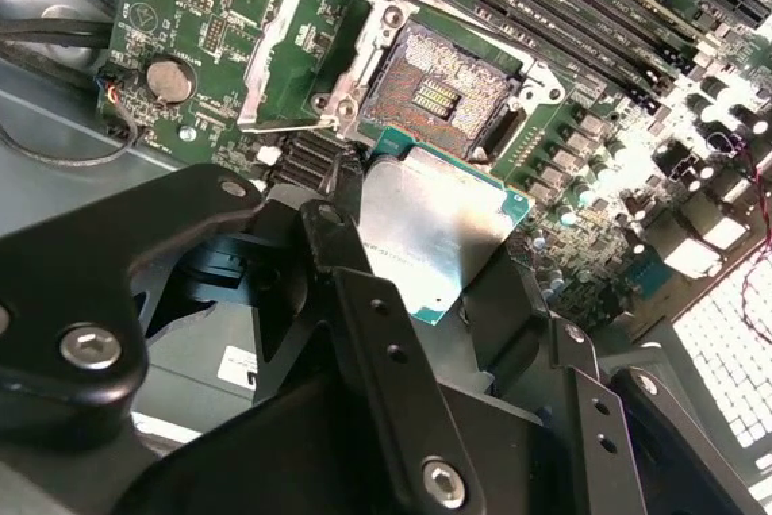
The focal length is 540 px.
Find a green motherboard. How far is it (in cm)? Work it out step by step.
Position in the image: (511, 80)
Edges: (146, 129), (751, 129)
Apparent span = 751 - 146 = 605 px
Physical span ≈ 29.1 cm
Distance from the camera = focal length * physical span / apparent span = 540 * 29.1 / 605 = 26.0 cm
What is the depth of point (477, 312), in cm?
15.1
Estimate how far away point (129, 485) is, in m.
0.060
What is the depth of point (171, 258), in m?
0.089
